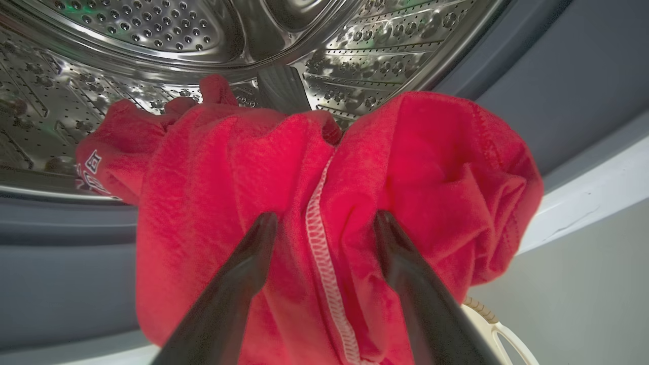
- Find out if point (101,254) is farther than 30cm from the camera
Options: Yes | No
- No
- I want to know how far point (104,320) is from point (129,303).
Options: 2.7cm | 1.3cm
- 1.3cm
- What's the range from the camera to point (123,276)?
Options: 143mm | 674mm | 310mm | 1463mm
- 143mm
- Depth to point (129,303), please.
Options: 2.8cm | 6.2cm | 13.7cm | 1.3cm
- 13.7cm
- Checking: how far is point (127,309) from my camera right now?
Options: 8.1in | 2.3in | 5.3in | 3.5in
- 5.3in
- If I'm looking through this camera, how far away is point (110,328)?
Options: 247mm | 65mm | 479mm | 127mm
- 127mm
